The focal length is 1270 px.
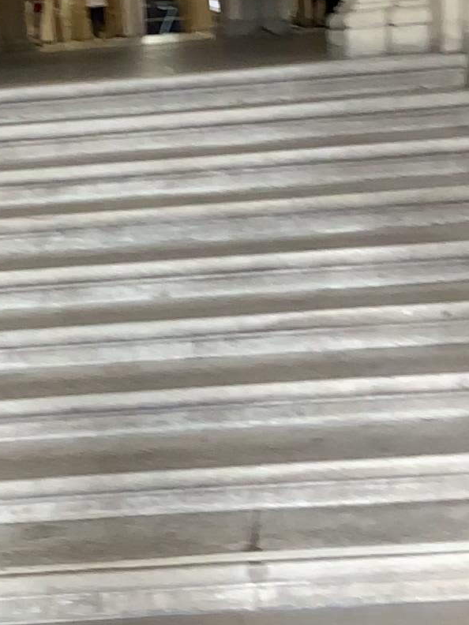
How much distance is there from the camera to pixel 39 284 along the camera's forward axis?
4522 mm

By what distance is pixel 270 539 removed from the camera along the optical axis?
3.57 metres

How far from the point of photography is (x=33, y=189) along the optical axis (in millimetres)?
4922

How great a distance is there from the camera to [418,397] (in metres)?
3.95

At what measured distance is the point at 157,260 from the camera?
454 cm

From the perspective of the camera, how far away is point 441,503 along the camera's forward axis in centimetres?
363
